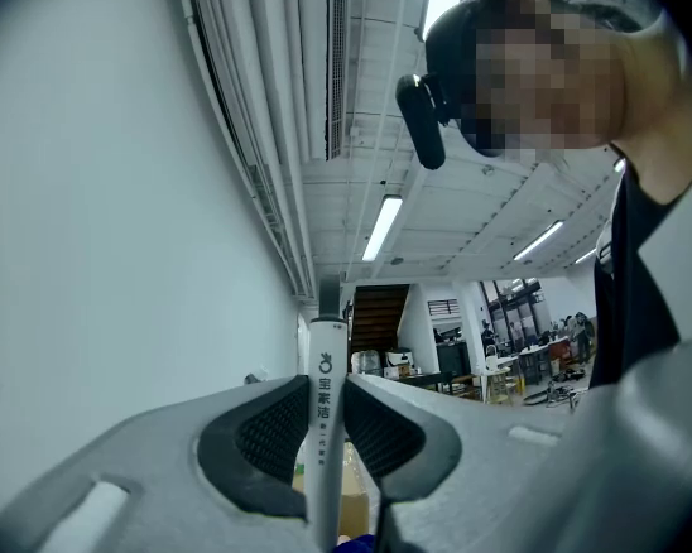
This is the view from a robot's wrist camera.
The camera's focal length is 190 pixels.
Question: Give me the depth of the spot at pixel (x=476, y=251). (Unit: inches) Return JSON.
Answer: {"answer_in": 130.3}

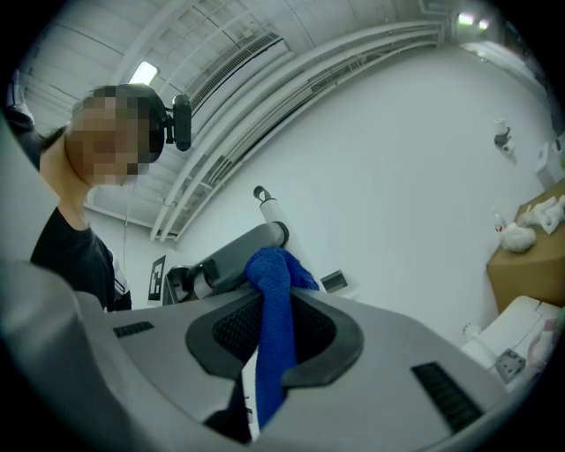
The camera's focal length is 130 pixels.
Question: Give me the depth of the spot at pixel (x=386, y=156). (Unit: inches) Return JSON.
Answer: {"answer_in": 27.1}

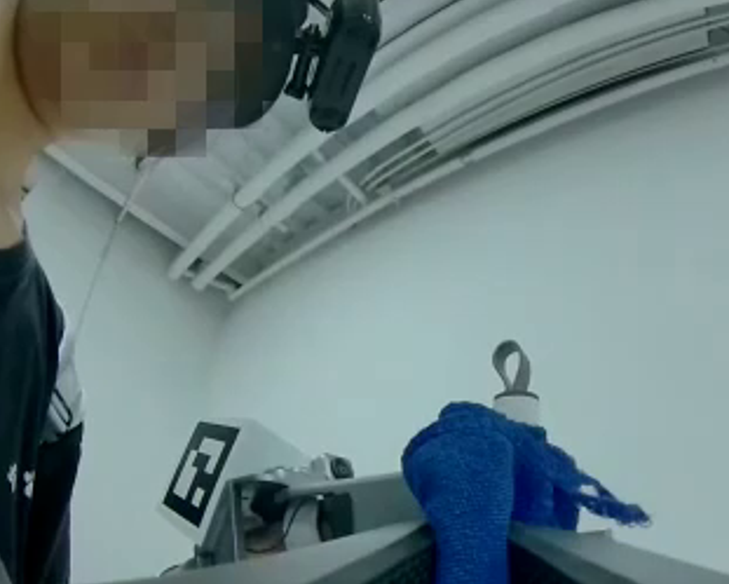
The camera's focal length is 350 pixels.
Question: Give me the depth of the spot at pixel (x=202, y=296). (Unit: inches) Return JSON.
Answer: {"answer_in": 107.7}

